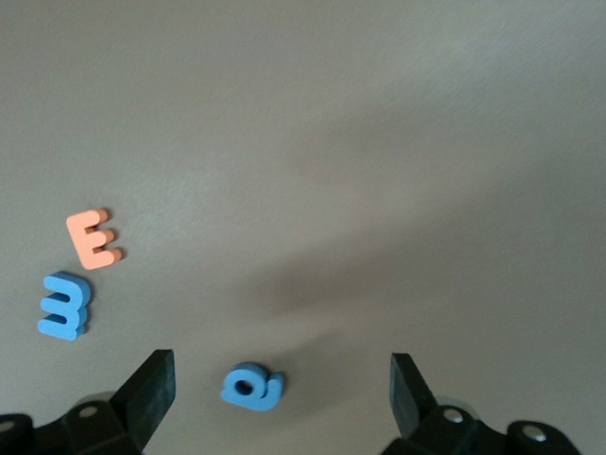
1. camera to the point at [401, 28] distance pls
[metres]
0.183m.
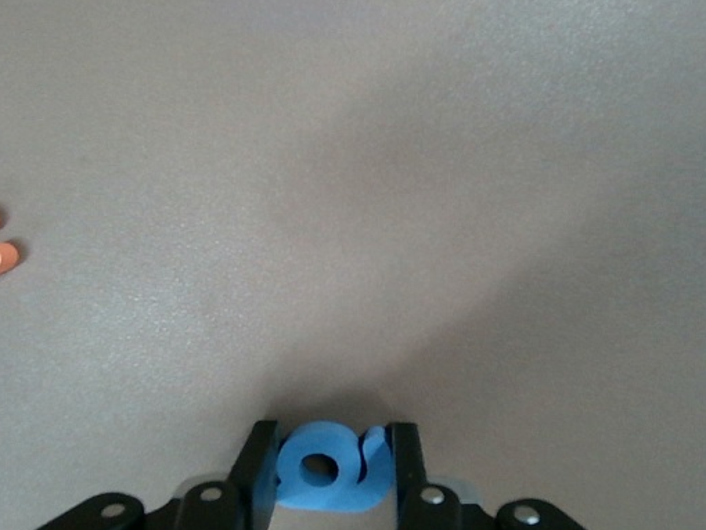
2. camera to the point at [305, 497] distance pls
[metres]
0.148m.
